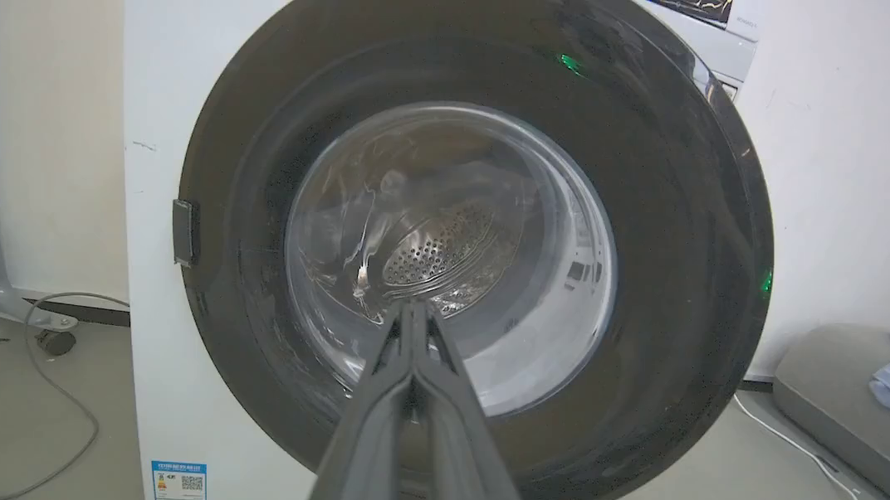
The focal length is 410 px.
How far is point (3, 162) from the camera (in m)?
0.799
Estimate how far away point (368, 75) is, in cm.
34.2
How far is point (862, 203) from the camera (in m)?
1.090
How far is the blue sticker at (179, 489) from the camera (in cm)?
53.6
